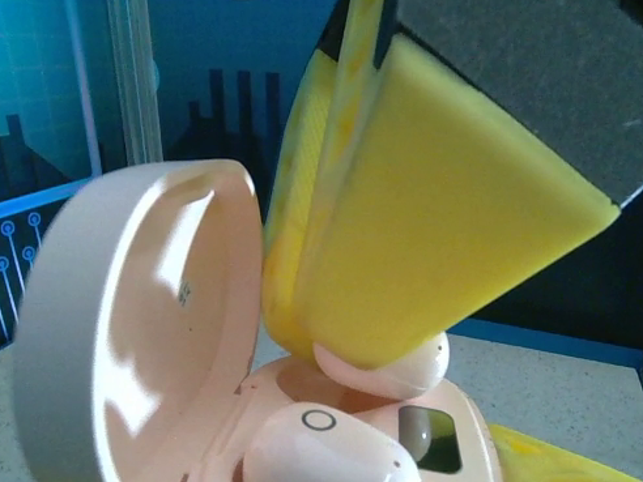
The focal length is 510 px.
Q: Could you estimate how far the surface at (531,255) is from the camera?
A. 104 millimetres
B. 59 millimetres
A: B
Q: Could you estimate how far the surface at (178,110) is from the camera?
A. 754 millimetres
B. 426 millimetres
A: A
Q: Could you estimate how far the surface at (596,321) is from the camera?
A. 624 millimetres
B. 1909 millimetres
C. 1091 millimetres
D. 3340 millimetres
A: A
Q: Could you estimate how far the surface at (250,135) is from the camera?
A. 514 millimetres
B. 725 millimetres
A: B
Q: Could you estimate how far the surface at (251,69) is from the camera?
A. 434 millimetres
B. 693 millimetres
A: B
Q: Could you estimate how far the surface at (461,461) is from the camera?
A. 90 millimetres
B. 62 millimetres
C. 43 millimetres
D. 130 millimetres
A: B
